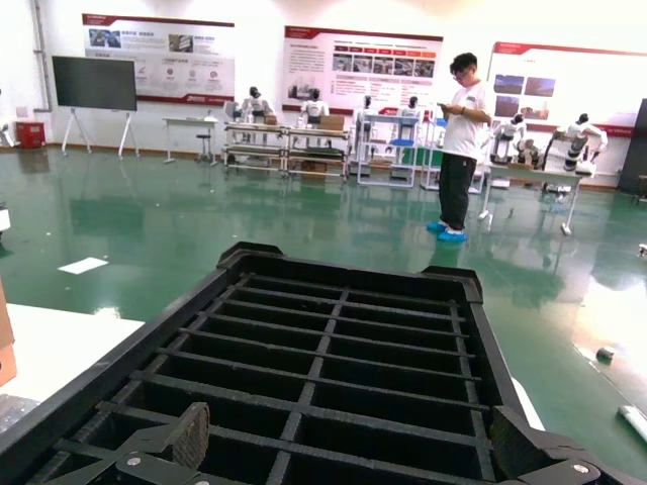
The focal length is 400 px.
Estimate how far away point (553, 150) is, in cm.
505.6
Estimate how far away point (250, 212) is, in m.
4.539
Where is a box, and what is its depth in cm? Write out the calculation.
Location: (30, 133)
Edges: (30, 122), (30, 148)
Apparent size = 148 - 122 = 26 px
True size ≈ 45.3 cm
Depth = focal length × true size / apparent size = 400 × 45.3 / 26 = 696.9 cm
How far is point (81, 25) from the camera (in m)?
6.873
